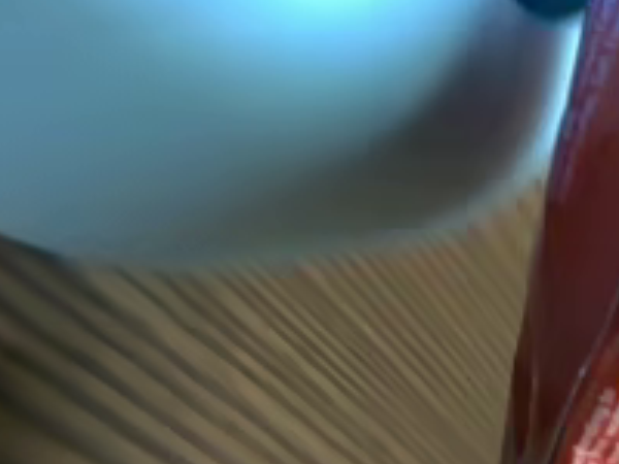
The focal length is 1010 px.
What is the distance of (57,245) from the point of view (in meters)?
0.121

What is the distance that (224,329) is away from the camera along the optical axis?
147 millimetres

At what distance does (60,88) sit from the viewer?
0.085 metres

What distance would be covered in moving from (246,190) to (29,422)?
0.045 metres

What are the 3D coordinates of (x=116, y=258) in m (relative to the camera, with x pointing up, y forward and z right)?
(-0.003, 0.131, -0.022)

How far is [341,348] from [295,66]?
0.094 metres

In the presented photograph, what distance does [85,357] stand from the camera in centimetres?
12.9

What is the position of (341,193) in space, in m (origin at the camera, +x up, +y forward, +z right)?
(0.004, 0.096, 0.003)

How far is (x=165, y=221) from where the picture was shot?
10.7 centimetres

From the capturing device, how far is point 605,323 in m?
0.074

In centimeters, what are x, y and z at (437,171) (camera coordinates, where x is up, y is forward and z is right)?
(0.6, 9.4, 1.2)

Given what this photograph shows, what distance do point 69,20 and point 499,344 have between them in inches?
5.87

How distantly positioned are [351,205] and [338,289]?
0.070 metres

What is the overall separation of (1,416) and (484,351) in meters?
0.107

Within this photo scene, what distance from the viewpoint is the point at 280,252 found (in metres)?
0.108

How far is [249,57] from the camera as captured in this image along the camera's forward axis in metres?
0.079

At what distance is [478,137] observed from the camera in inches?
3.62
